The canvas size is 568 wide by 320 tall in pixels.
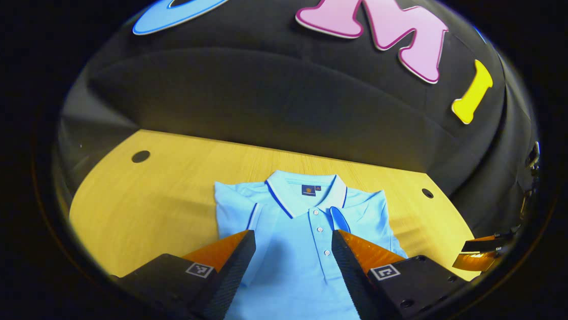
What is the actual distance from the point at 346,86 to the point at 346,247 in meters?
0.29

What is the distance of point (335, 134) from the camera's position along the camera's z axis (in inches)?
14.26

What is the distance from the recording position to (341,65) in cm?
22.6

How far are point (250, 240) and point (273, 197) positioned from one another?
15.0 cm

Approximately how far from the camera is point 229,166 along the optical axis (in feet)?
1.07

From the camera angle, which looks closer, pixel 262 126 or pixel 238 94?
pixel 238 94

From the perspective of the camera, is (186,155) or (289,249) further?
(186,155)

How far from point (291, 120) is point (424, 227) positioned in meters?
0.42

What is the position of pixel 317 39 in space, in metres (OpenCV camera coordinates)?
(0.050, -0.226, 0.191)

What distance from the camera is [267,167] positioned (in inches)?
13.76

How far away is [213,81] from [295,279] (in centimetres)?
38.8

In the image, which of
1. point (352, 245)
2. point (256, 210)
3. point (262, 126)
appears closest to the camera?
point (352, 245)

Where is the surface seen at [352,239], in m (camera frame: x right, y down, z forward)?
(0.056, 0.075, 0.111)

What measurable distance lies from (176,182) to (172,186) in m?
0.01

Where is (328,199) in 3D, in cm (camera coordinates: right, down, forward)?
(8.0, 8.1, 28.1)

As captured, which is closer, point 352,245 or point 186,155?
point 352,245

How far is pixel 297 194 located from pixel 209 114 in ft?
0.90

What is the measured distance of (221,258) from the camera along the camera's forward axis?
0.08 m

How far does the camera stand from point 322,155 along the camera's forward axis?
425mm

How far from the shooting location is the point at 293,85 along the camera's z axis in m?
0.27

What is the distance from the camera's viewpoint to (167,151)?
1.053 feet

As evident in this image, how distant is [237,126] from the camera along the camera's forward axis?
358 millimetres

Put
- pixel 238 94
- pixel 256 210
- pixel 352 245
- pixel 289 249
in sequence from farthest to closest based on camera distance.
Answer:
pixel 238 94 → pixel 256 210 → pixel 289 249 → pixel 352 245
